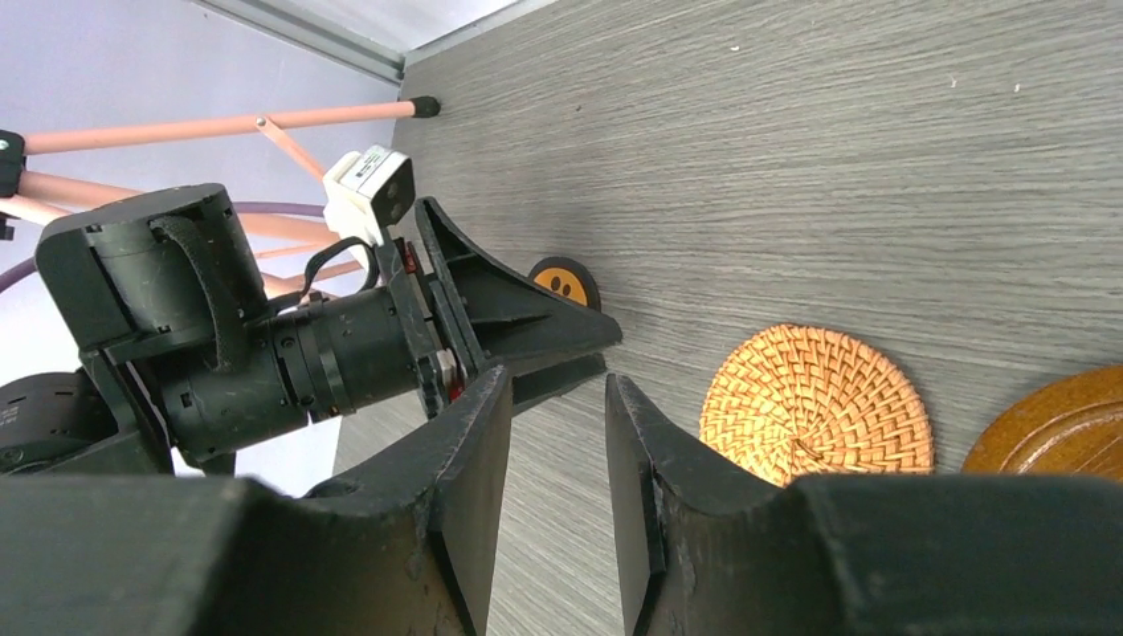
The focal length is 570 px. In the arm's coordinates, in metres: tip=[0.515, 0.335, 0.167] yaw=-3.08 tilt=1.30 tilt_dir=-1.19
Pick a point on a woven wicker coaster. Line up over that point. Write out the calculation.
Woven wicker coaster: at (816, 404)
Going straight down, the gripper lands at: (803, 421)
Error right in the picture ~ 0.006 m
Error up in the picture ~ 0.007 m
Picture right, in the arm's axes = (cos(yaw), sin(yaw)) = (cos(-3.08), sin(-3.08)) = (-0.998, -0.062)
Picture up, in the arm's axes = (-sin(yaw), cos(yaw)) = (0.062, -0.998)
Move = error right * picture right + error up * picture up = 0.006 * (-0.998, -0.062) + 0.007 * (0.062, -0.998) = (-0.006, -0.007) m
Target = tip + move = (0.515, 0.335) + (-0.006, -0.007) = (0.509, 0.328) m
Distance to move = sqrt((-0.006)**2 + (-0.007)**2) = 0.009 m
Lined up before the move (within 0.02 m)? 0.009 < 0.02, so yes
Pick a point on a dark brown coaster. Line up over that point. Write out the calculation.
Dark brown coaster: at (1060, 424)
Going straight down, the gripper lands at: (803, 421)
Error right in the picture ~ 0.083 m
Error up in the picture ~ -0.007 m
Picture right, in the arm's axes = (cos(yaw), sin(yaw)) = (cos(-3.08), sin(-3.08)) = (-0.998, -0.062)
Picture up, in the arm's axes = (-sin(yaw), cos(yaw)) = (0.062, -0.998)
Move = error right * picture right + error up * picture up = 0.083 * (-0.998, -0.062) + (-0.007) * (0.062, -0.998) = (-0.083, 0.002) m
Target = tip + move = (0.515, 0.335) + (-0.083, 0.002) = (0.432, 0.337) m
Distance to move = sqrt((-0.083)**2 + 0.002**2) = 0.083 m
Lined up before the move (within 0.02 m)? 0.083 >= 0.02, so no
